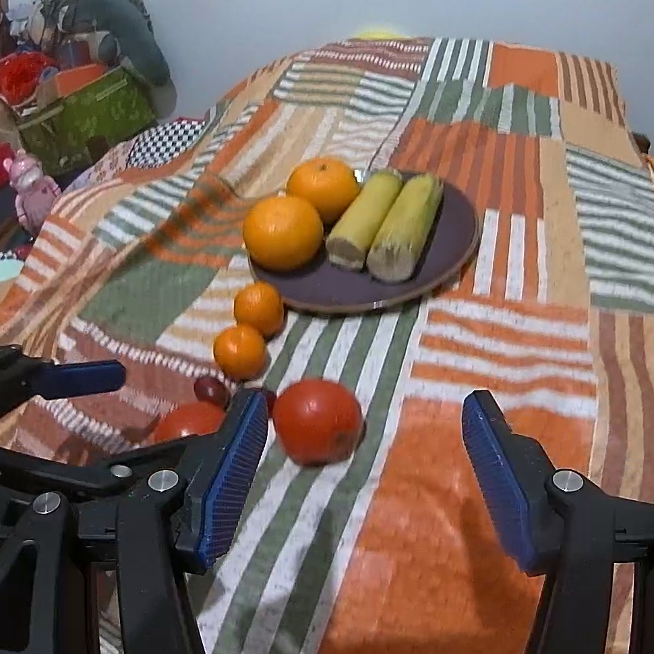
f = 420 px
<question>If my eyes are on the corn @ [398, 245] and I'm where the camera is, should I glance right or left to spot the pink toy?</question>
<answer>Left.</answer>
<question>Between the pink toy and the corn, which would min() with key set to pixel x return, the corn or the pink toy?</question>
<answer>The pink toy.</answer>
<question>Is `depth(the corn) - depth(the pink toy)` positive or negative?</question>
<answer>Negative.</answer>
